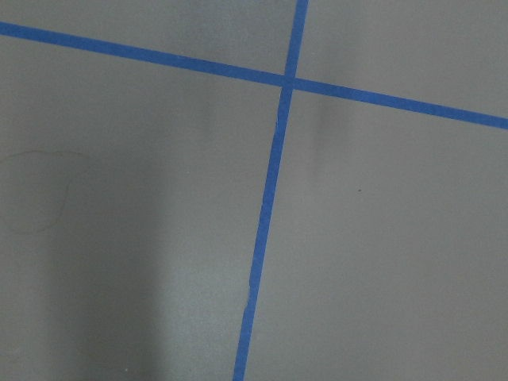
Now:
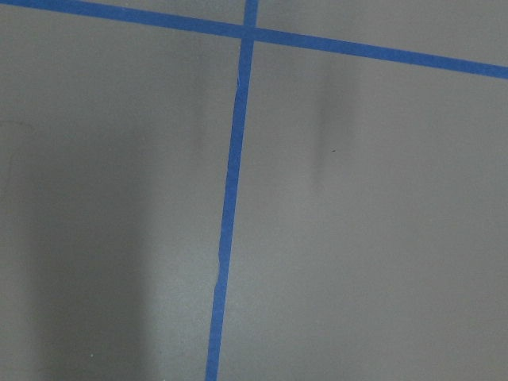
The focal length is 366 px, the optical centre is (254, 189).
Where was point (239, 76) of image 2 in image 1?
[278, 120]
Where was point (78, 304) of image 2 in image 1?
[118, 321]
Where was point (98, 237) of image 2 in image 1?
[142, 260]
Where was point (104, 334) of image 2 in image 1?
[140, 350]
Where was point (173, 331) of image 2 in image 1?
[204, 350]
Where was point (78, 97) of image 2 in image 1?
[134, 132]
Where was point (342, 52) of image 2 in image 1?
[371, 103]
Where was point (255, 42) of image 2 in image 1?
[294, 90]
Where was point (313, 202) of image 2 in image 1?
[338, 236]
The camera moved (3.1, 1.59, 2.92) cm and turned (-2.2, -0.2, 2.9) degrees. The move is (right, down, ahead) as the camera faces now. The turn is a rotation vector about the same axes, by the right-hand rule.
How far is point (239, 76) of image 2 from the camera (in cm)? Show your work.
Same point in image 1: (278, 120)
Lens distortion: small
Without the rotation = (278, 120) rotated by (2.2, 0.2, -2.9) degrees = (276, 104)
Parallax in x = 276 - 239 = 37 px
Pixels from centre = 276 - 254 = 22 px
Depth = (focal length * move right - pixels from centre * move ahead) / parallax = (366 * 3.1 - 22 * 2.92) / 37 = (1134.6 - 64.24) / 37 = 1070.36 / 37 = 28.9 cm
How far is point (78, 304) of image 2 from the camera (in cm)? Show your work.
Same point in image 1: (118, 321)
Lens distortion: small
Without the rotation = (118, 321) rotated by (2.2, 0.2, -2.9) degrees = (128, 312)
Parallax in x = 128 - 78 = 50 px
Pixels from centre = 128 - 254 = -126 px
Depth = (focal length * move right - pixels from centre * move ahead) / parallax = (366 * 3.1 - (-126) * 2.92) / 50 = (1134.6 - (-367.92)) / 50 = 1502.52 / 50 = 30.1 cm
